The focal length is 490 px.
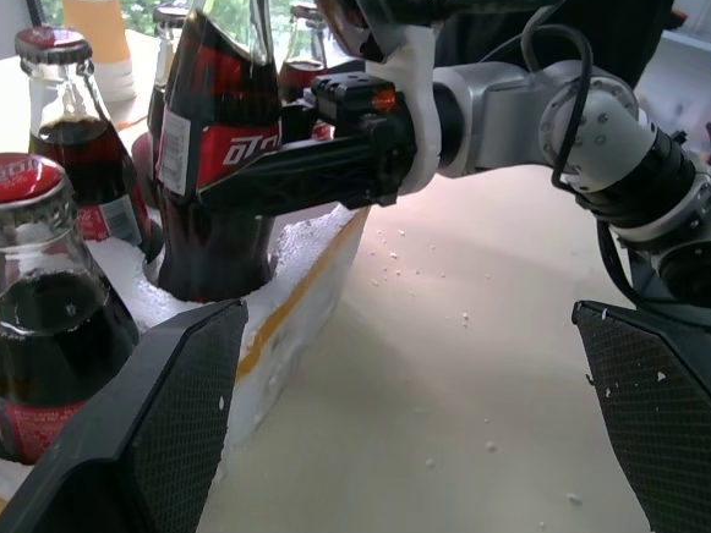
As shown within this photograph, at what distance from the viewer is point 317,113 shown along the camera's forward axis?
25.2 centimetres

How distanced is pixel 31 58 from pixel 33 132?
35 millimetres

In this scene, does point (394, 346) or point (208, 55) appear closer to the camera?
point (208, 55)

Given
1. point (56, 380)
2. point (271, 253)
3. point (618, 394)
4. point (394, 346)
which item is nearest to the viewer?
point (618, 394)

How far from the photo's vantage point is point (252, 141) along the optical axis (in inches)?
7.91

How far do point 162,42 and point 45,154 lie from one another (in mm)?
91

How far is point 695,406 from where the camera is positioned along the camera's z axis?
0.064 metres

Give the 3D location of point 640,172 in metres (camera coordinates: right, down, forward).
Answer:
(0.161, -0.053, 0.268)

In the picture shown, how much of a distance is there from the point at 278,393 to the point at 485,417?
0.432 feet

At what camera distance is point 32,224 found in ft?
0.432

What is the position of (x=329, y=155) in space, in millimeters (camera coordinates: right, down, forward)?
(-11, -48, 210)

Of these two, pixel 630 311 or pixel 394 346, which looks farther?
pixel 394 346

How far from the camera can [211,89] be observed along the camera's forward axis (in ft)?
0.615

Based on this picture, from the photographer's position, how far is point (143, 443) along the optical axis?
60mm

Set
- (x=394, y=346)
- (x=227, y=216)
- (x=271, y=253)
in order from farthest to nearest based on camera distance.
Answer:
1. (x=394, y=346)
2. (x=271, y=253)
3. (x=227, y=216)

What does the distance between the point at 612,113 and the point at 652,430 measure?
0.226m

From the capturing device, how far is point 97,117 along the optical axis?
0.769ft

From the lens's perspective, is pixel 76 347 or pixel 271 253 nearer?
pixel 76 347

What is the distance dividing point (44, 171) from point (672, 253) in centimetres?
32.2

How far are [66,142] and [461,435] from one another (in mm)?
265

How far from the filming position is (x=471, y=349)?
35.0 centimetres

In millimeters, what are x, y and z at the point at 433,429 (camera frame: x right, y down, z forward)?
(48, 100, 293)

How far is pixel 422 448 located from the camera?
0.922 ft
